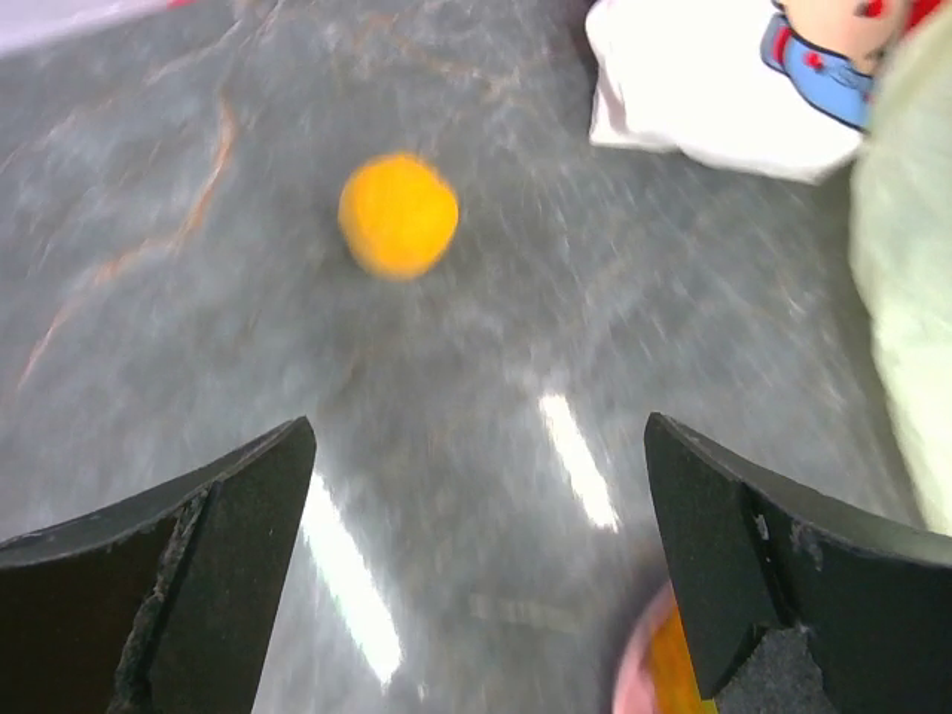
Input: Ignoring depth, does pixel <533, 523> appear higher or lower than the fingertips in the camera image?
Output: In the camera image, pixel <533, 523> appears lower than the fingertips.
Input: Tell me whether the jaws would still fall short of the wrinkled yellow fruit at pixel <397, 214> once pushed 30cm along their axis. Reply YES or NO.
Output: NO
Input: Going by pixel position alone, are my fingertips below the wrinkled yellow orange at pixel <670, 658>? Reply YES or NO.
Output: NO.
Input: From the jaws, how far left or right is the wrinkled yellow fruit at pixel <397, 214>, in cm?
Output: Around 4.0cm to the left.
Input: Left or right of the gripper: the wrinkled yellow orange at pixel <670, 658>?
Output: Right!
